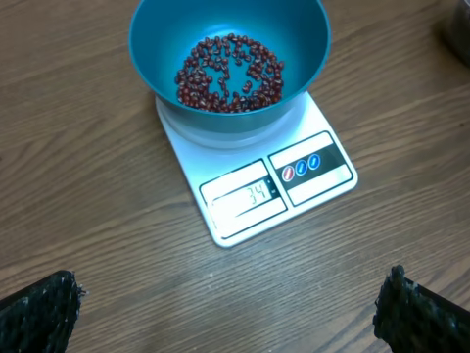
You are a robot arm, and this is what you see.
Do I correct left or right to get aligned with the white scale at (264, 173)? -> right
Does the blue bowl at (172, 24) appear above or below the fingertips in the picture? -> Above.
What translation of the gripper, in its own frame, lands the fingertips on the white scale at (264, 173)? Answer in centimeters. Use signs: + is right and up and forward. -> [3.0, -5.8, 20.3]
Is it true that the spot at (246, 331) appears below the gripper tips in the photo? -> Yes.
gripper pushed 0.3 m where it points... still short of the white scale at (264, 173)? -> No.
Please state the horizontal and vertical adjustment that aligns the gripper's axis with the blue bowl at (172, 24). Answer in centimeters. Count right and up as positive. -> [-5.9, 7.0]
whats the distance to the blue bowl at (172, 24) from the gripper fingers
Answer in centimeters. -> 28.5
